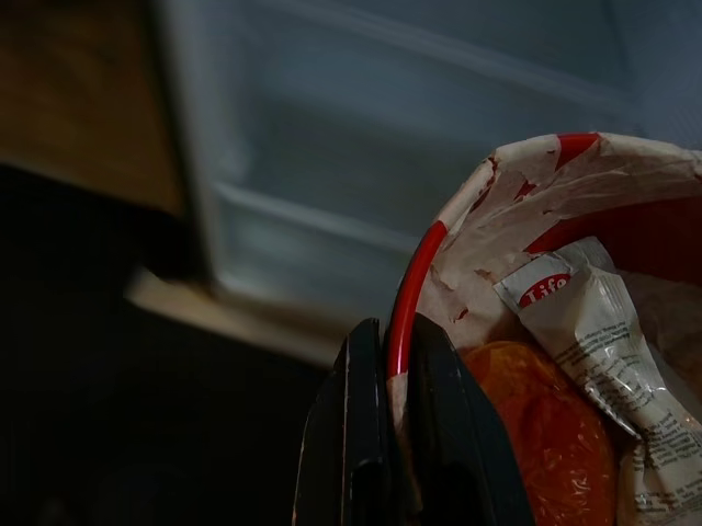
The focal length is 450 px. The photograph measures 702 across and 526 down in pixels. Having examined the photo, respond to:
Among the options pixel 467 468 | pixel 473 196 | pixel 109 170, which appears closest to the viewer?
pixel 467 468

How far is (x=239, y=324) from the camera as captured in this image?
0.77 m

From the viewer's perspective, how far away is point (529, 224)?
12.6cm

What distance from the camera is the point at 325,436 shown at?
0.07 m

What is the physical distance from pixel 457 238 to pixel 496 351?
0.04 meters

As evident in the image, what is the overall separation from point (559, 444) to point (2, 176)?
3.473ft

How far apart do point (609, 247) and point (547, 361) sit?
0.04 m

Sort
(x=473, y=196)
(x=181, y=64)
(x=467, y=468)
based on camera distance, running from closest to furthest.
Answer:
(x=467, y=468), (x=473, y=196), (x=181, y=64)

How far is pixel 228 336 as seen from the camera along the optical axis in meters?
0.76

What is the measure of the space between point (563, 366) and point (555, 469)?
0.090 ft

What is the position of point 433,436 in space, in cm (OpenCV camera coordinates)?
(1.3, 2.7, 6.6)

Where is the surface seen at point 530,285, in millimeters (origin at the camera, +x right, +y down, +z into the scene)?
(56, 8, 136)

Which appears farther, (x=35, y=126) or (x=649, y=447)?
(x=35, y=126)

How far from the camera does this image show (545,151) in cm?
9.4

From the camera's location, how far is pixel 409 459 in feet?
0.23

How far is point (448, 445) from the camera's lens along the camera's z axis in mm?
64

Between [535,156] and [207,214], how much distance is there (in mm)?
519

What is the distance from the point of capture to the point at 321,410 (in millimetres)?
73

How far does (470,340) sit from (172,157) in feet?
1.45

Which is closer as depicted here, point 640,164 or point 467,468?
point 467,468

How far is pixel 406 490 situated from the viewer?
6.8cm

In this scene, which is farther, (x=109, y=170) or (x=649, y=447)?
(x=109, y=170)

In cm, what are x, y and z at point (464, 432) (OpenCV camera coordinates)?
(1.7, 2.6, 6.6)
